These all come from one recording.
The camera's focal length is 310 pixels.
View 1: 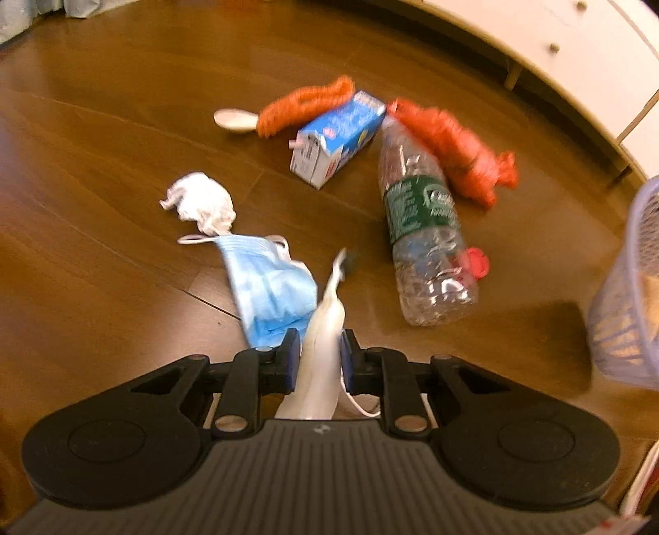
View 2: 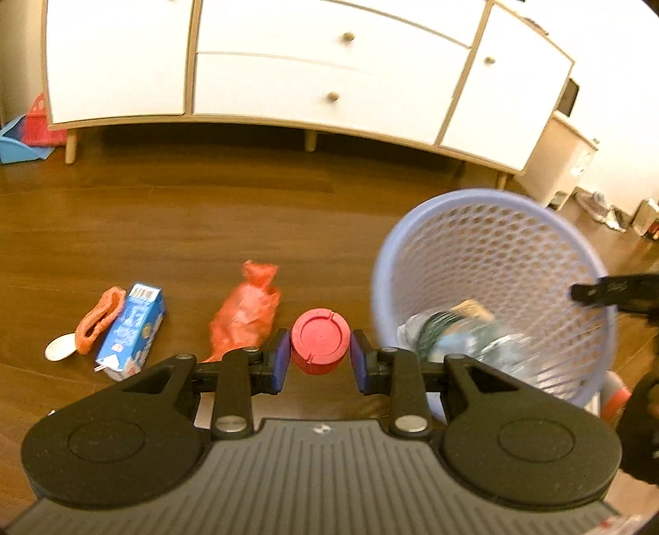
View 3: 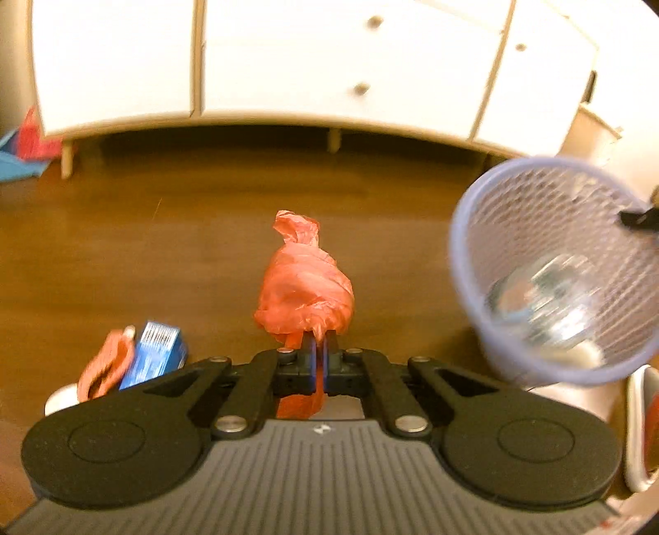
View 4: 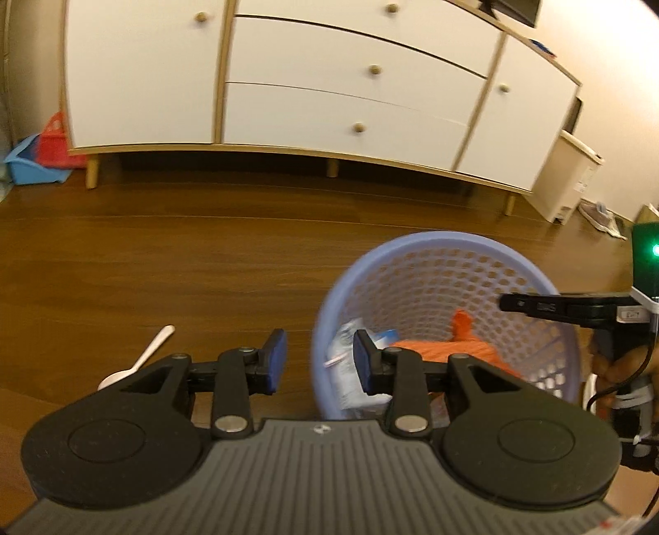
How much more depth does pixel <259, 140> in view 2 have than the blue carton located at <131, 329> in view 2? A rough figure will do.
507 millimeters
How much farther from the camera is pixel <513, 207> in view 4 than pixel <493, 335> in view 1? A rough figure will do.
778 millimeters
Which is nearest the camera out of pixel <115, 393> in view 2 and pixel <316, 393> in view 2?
pixel <115, 393> in view 2
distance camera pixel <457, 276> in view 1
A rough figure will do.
214 millimeters
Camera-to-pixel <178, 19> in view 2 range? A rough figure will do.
413 millimeters
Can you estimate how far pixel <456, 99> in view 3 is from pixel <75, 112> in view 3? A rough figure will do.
818 millimeters
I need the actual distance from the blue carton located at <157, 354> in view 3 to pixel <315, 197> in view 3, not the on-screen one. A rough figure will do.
413 millimeters
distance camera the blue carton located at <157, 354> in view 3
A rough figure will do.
247 millimeters
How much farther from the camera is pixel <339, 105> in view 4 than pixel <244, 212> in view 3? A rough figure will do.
96 millimeters
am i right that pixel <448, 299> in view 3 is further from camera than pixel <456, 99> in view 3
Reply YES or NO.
NO
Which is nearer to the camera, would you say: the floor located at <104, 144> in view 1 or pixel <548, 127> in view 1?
the floor located at <104, 144> in view 1
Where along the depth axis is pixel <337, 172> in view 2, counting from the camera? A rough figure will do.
750 millimeters
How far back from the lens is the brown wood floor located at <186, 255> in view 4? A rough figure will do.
526 millimeters
